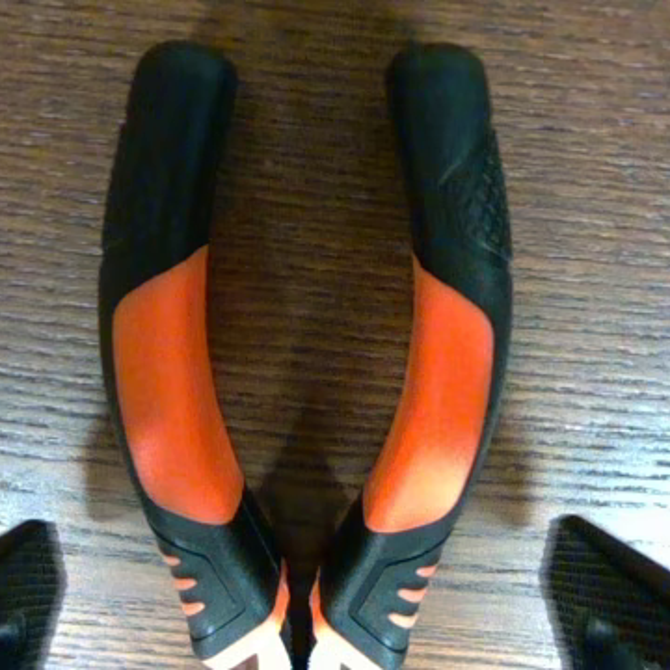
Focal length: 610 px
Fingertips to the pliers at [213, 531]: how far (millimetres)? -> 17 mm from the fingertips.
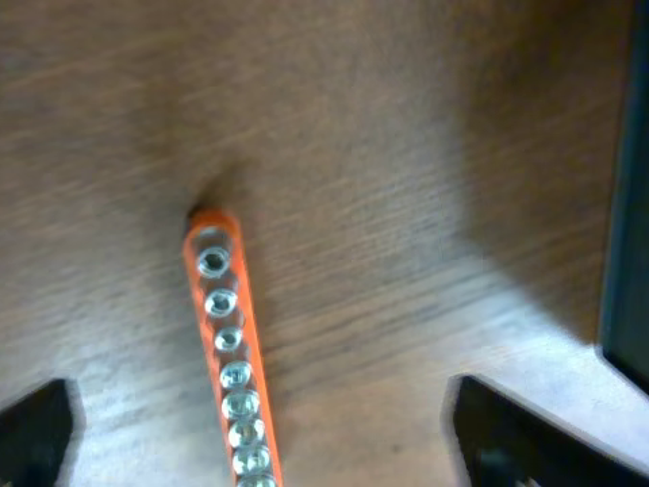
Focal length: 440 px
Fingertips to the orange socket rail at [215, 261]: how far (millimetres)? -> 39 mm from the fingertips.
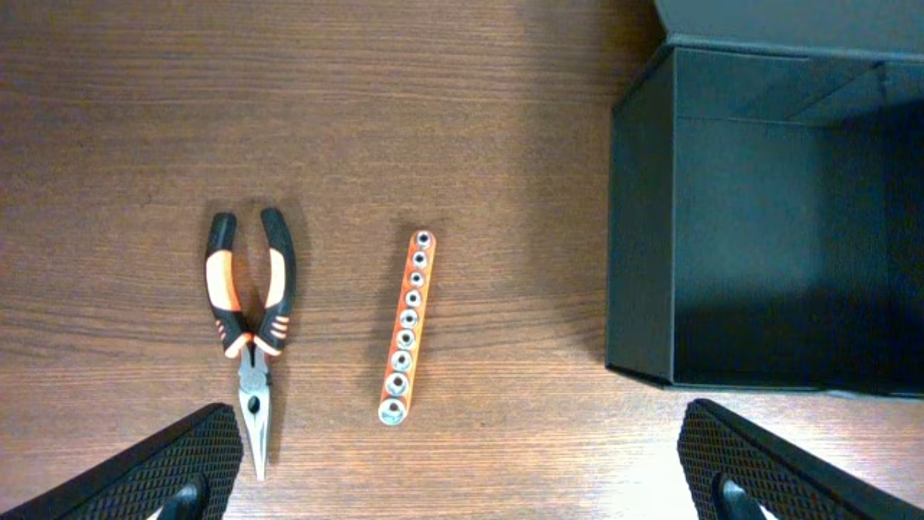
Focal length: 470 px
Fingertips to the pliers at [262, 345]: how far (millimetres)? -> 225 mm from the fingertips.
